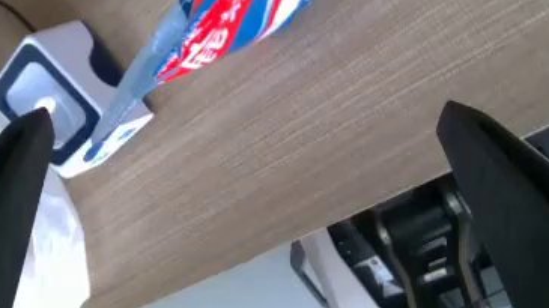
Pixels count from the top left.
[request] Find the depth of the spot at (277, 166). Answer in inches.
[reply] 15.4 inches.
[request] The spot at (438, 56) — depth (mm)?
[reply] 323 millimetres.
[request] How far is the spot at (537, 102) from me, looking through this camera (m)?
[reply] 0.311 metres.
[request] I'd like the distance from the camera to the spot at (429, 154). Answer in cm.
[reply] 34.4 centimetres.
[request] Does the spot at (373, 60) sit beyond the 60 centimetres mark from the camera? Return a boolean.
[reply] False
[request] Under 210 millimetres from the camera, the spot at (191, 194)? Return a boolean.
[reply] False
